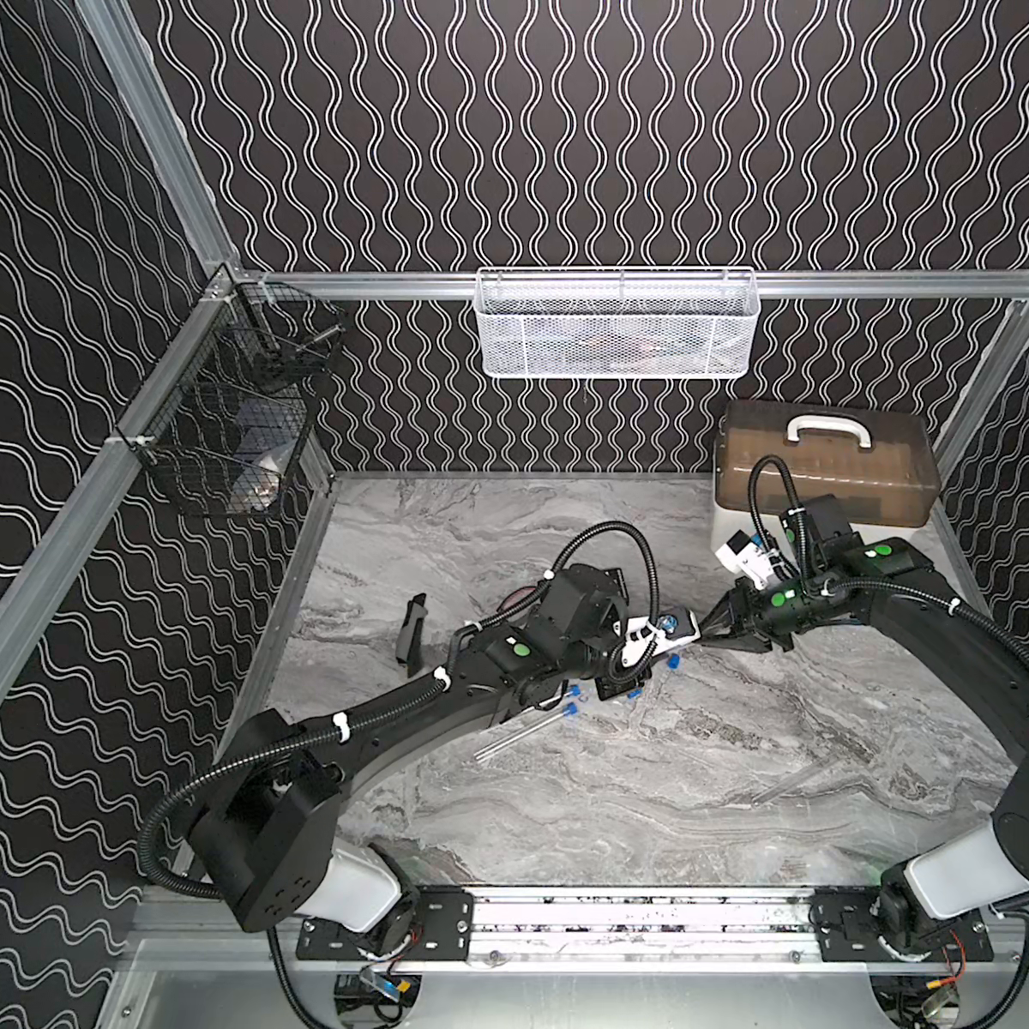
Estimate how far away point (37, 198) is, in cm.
61.9
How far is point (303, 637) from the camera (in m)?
1.012
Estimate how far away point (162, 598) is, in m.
0.810
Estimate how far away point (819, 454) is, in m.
0.961
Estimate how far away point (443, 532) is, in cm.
115.1
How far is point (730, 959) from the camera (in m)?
0.753
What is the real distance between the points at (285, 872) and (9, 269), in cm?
60.1
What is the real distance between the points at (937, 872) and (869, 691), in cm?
36.1
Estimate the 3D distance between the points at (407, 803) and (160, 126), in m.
0.900
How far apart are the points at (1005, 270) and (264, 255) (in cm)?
109.9
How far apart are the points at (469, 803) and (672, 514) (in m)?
0.601
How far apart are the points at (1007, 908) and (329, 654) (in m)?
0.900
